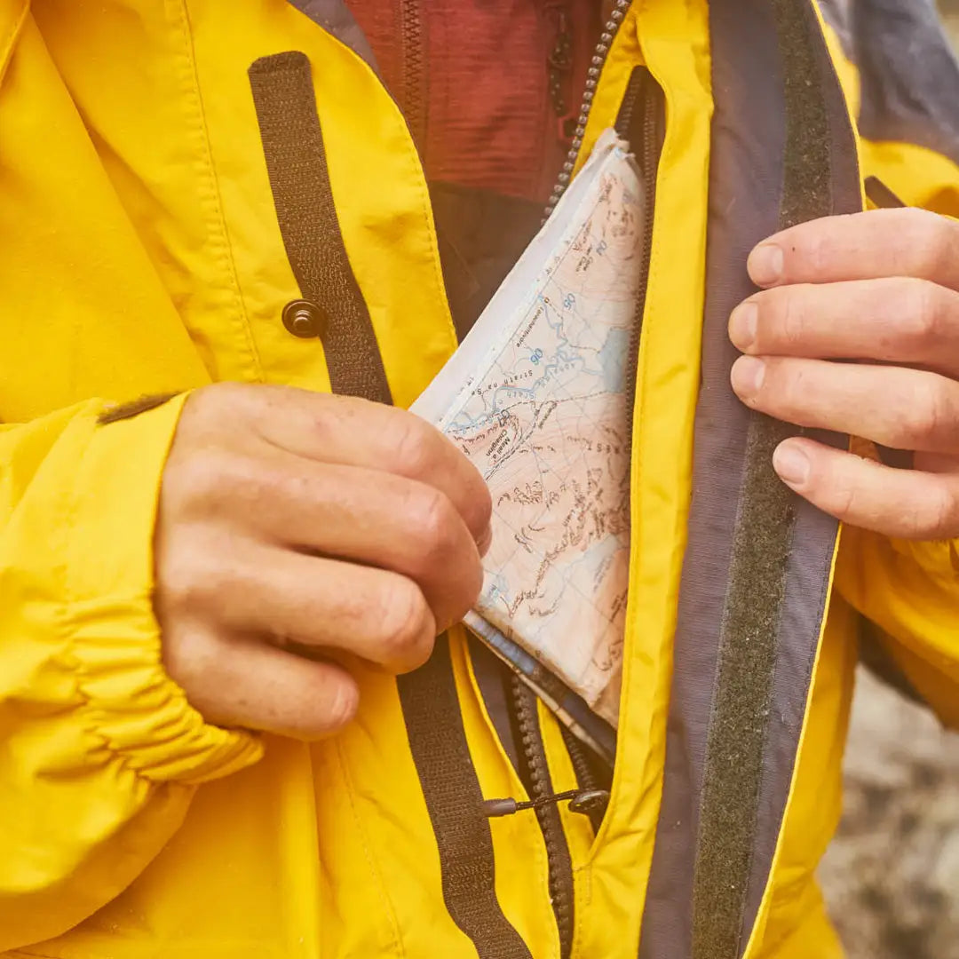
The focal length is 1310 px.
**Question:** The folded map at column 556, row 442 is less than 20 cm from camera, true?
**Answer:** nope

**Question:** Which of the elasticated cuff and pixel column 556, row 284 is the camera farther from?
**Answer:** pixel column 556, row 284

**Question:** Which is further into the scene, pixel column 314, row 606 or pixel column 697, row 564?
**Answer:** pixel column 697, row 564

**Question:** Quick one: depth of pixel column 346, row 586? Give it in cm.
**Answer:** 30.3

